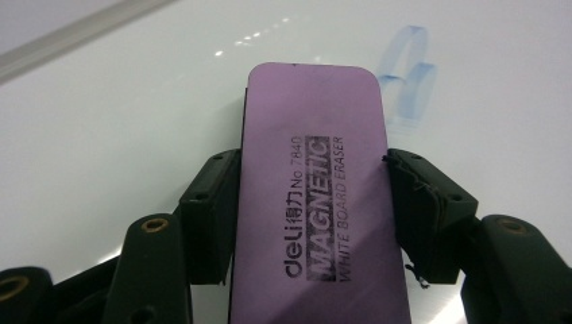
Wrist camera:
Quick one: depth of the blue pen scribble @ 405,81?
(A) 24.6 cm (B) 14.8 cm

B

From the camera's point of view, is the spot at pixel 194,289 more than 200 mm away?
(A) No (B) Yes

A

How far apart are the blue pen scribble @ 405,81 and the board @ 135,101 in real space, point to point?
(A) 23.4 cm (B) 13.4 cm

B

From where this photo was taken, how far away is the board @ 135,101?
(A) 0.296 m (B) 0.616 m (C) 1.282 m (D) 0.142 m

D

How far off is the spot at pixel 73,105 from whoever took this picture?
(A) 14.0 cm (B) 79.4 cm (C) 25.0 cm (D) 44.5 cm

A

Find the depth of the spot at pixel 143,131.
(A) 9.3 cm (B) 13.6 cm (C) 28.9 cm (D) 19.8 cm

B

